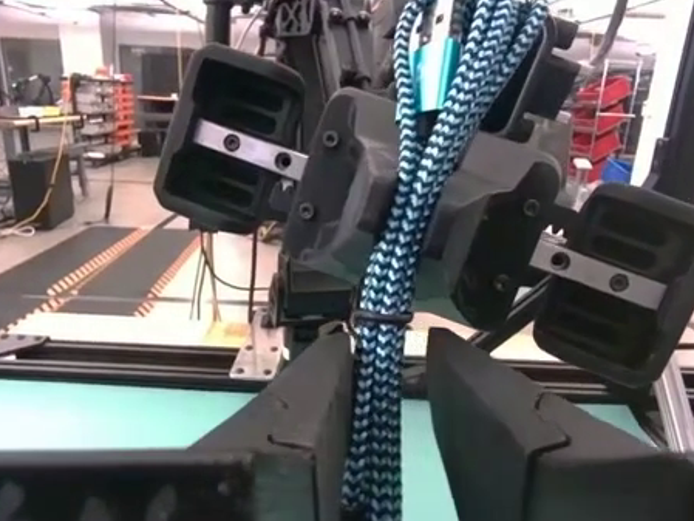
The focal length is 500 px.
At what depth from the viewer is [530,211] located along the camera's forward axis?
154mm

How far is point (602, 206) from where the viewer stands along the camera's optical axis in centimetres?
16.4

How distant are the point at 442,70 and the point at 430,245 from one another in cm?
4.1

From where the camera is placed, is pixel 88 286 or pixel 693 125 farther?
pixel 88 286

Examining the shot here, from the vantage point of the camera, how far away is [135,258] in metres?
3.300

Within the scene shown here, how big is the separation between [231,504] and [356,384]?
68 mm

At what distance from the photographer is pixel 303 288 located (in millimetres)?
516

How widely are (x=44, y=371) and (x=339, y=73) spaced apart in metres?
0.466

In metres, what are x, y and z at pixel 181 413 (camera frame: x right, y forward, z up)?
(-0.171, 0.515, -0.158)

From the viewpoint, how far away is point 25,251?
11.065ft

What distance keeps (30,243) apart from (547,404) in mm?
4171

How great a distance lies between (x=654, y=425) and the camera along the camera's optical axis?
1.675 feet

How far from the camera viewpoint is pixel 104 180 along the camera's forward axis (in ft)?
16.261

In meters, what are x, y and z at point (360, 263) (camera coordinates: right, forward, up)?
(0.003, 0.118, -0.001)

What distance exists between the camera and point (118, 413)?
50.8cm

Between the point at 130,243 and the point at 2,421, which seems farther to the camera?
the point at 130,243

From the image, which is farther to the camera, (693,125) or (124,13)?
(124,13)
